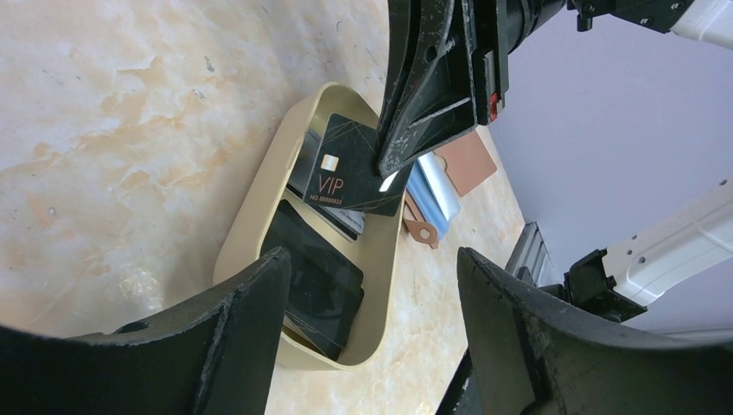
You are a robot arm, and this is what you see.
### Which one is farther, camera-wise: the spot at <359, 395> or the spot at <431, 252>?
the spot at <431, 252>

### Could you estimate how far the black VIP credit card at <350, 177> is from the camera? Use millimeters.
230 mm

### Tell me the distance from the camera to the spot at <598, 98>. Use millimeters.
694 mm

